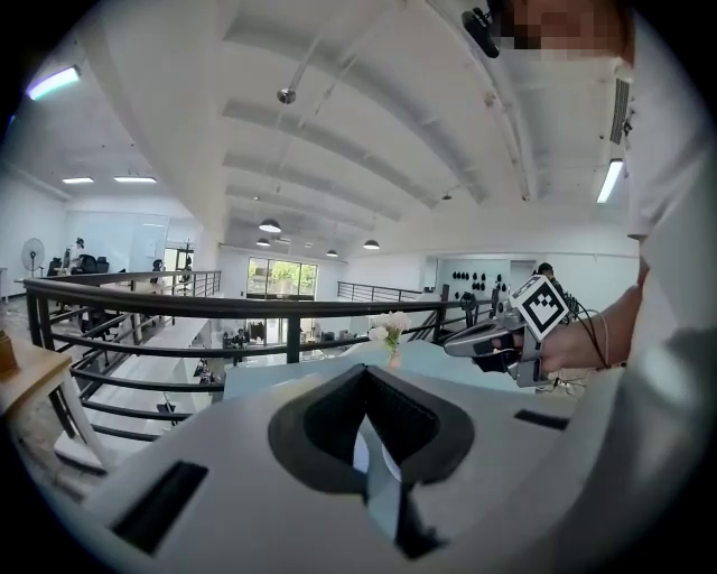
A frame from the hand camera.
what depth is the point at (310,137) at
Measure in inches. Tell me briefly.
The camera sees the point at (310,137) at a depth of 97.2 in.
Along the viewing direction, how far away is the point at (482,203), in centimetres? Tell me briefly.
The z-distance from the camera to the point at (482,203) is 371.9 cm.
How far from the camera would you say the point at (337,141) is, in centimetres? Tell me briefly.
Measured from the camera, the point at (337,141) is 273.3 cm away.
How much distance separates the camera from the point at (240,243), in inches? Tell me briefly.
From the lens, the point at (240,243) is about 223.7 in away.
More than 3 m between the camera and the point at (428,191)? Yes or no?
Yes
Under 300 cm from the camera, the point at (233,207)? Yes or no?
No
